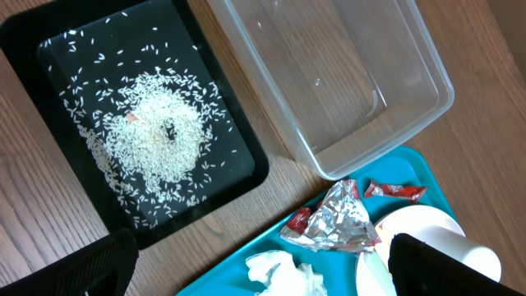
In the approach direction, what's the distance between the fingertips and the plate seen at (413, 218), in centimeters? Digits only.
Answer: 22.0
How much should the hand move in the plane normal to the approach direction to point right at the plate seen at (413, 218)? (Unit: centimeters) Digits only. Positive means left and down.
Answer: -21.0, 17.8
